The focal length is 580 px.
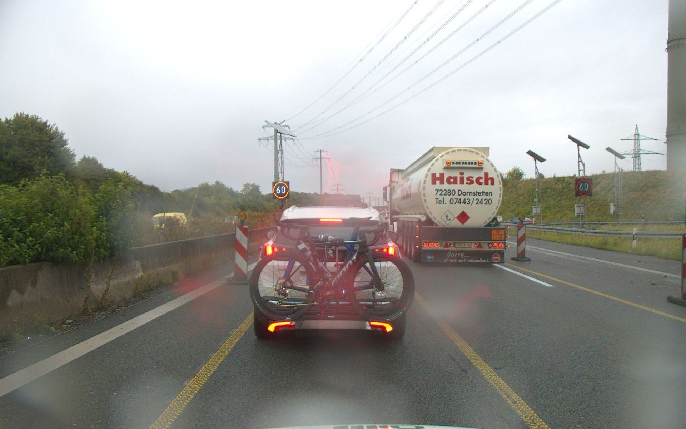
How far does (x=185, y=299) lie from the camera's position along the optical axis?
10036mm

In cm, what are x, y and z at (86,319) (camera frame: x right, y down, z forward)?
(-360, 142, 792)

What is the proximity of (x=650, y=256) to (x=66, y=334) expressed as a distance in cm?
2039

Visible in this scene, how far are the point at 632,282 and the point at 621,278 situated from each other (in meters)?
0.90

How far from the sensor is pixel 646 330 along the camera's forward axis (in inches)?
305

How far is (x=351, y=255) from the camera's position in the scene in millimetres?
5943

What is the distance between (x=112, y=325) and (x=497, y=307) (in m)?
5.89

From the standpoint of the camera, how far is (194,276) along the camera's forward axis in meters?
13.4

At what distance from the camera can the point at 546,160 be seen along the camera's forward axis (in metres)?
46.4

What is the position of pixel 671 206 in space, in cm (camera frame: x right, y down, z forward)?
(3316, -40, 5921)

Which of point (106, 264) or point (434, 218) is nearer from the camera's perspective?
point (106, 264)

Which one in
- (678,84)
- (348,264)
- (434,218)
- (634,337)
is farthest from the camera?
(678,84)

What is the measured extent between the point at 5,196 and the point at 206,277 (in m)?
5.04

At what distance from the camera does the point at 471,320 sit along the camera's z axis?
8.24 metres

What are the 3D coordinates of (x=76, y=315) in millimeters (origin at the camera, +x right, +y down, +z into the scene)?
(-3750, 1374, 7941)

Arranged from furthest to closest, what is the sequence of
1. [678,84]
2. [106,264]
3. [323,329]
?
[678,84] > [106,264] > [323,329]

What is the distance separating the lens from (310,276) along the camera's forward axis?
6.23 m

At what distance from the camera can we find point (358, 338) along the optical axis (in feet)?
18.4

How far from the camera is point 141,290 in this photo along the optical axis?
1026cm

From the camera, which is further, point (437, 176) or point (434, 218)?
point (434, 218)

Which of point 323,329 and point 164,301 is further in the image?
point 164,301

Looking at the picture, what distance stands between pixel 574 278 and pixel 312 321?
10.1 metres

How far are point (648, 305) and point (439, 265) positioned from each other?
7.38 metres
